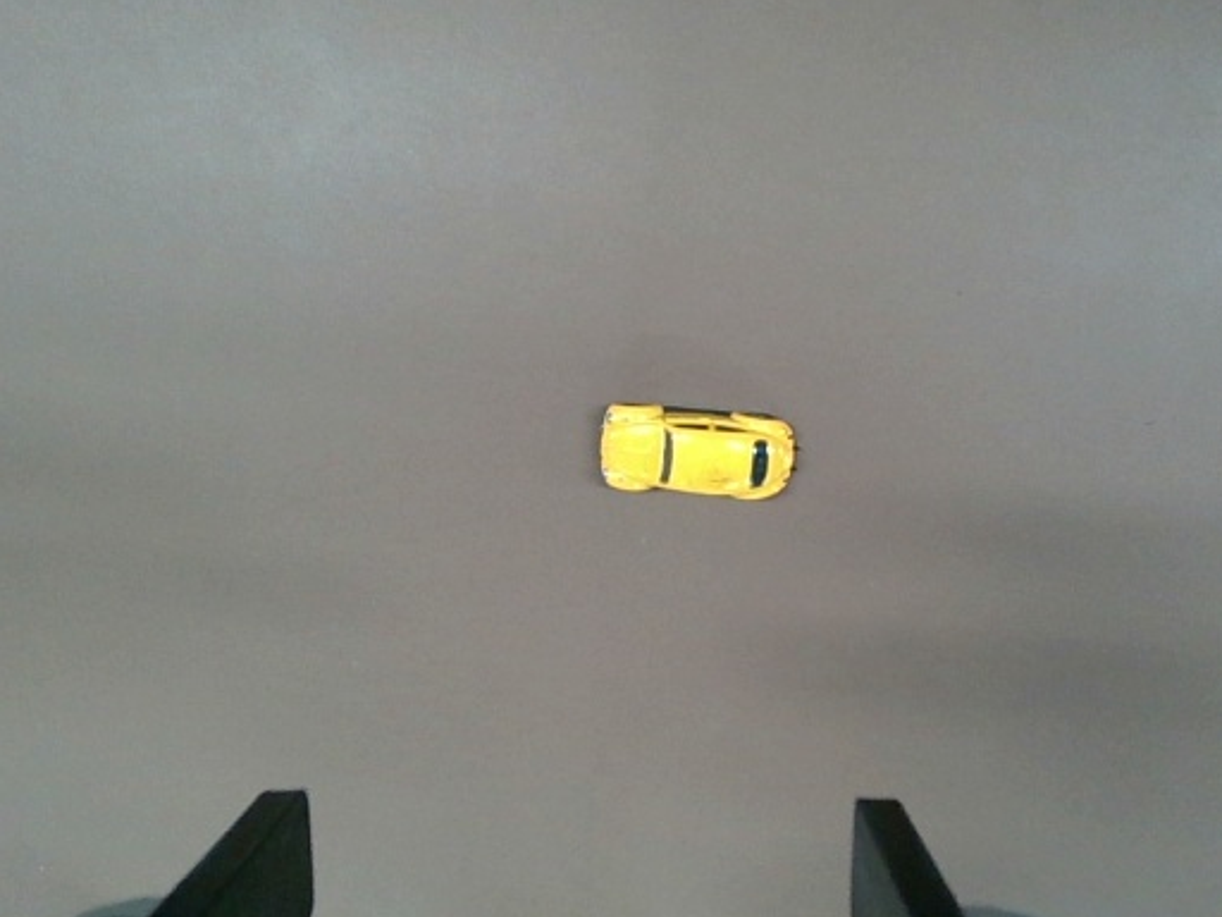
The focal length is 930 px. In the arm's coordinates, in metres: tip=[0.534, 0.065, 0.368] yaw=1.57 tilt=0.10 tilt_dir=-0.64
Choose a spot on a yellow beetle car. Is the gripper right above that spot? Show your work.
Yellow beetle car: pixel (657, 447)
Going straight down, the gripper lands at: (663, 467)
Offset right in the image ≈ -0.003 m
Offset up in the image ≈ 0.011 m
Image right, in the arm's axes = (cos(yaw), sin(yaw)) = (cos(1.57), sin(1.57)) = (0.001, 1.000)
Image up, in the arm's axes = (-sin(yaw), cos(yaw)) = (-1.000, 0.001)
Move = offset right * image right + offset up * image up = -0.003 * (0.001, 1.000) + 0.011 * (-1.000, 0.001) = (-0.011, -0.003) m
Target = tip + move = (0.534, 0.065) + (-0.011, -0.003) = (0.523, 0.062) m
Distance to move = sqrt((-0.011)^2 + (-0.003)^2) = 0.011 m
Lined up (within 0.02 m)? 0.011 < 0.02, so yes
